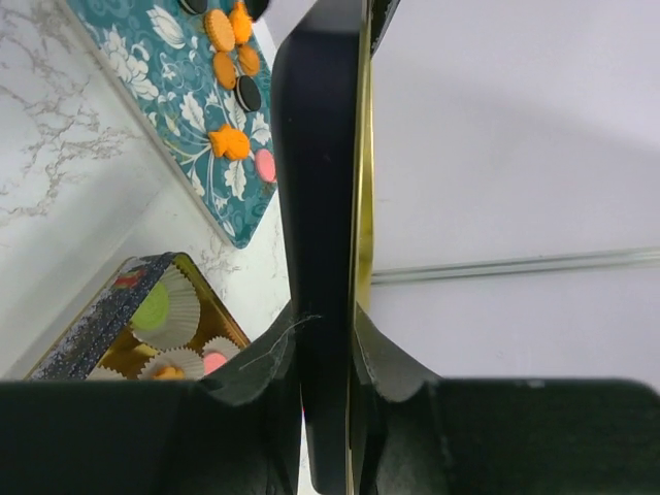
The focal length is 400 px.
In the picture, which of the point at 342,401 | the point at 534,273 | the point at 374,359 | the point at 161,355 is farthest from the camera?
the point at 534,273

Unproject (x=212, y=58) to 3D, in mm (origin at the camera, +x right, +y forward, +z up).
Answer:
(-135, 471, 224)

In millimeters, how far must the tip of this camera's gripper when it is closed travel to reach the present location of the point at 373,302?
805

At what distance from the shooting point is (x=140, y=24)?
14.74 inches

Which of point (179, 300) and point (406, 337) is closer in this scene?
point (179, 300)

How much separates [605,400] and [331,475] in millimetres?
119

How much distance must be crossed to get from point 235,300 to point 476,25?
1.659 feet

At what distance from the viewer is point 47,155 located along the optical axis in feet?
0.95

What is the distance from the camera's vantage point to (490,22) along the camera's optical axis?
56.2 cm

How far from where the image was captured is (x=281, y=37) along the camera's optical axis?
2.081ft

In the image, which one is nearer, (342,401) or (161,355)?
(342,401)

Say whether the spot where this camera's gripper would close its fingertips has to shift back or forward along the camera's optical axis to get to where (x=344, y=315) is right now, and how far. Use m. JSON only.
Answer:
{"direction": "back", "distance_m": 0.051}

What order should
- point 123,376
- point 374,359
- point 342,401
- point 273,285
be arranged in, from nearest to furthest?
point 374,359, point 342,401, point 123,376, point 273,285

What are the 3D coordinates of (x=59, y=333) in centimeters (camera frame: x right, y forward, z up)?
(-19.1, 28.3, -6.0)

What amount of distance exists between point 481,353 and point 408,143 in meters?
0.41

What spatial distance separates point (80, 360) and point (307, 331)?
21.9cm

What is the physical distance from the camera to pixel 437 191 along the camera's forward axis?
782 mm

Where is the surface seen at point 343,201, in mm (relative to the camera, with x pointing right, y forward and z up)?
(3, 81, 9)

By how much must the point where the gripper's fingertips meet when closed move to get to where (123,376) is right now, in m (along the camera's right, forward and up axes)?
(-0.148, 0.145, -0.074)

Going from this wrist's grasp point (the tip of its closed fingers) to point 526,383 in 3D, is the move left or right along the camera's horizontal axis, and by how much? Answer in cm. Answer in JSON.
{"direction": "right", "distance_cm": 1.8}

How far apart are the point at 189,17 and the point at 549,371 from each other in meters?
0.76

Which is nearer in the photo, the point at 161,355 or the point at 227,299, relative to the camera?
the point at 161,355

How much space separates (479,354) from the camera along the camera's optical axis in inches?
30.06

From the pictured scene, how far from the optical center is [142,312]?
1.091ft

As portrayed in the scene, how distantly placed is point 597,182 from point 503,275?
0.866 feet

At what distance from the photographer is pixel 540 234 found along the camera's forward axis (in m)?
0.80

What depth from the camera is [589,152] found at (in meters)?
0.66
